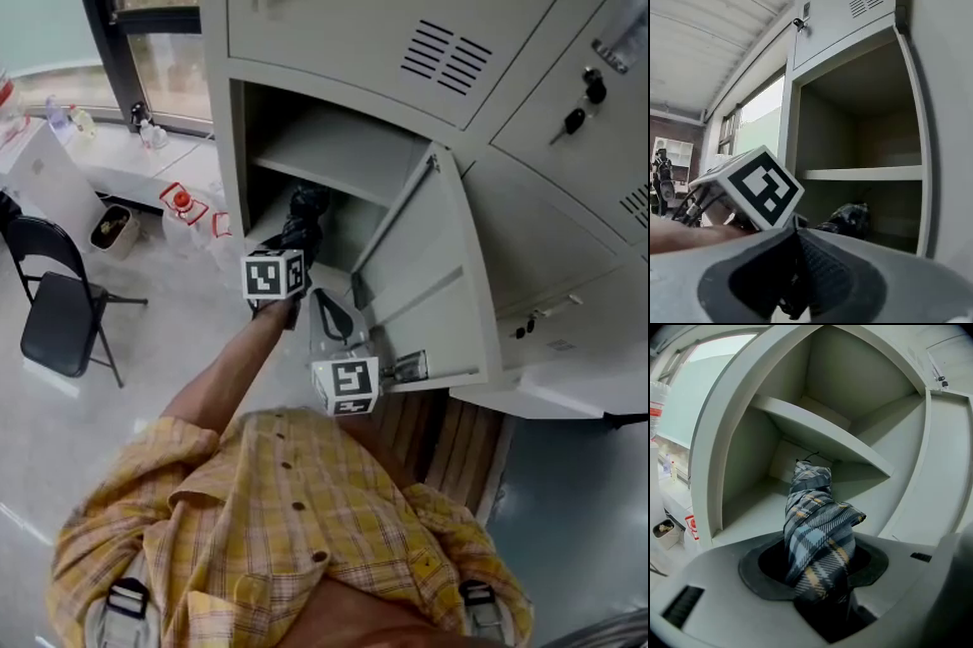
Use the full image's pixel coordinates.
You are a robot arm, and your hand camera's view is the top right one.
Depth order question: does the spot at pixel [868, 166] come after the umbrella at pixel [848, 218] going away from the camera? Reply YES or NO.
YES
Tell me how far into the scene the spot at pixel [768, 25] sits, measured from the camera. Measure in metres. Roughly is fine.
1.45 metres
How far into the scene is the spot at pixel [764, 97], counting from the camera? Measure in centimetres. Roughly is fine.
231 centimetres
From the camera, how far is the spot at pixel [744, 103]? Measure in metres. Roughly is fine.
2.82 metres
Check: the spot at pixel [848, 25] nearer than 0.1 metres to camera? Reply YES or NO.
NO
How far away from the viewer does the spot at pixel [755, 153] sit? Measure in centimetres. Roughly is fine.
13 centimetres
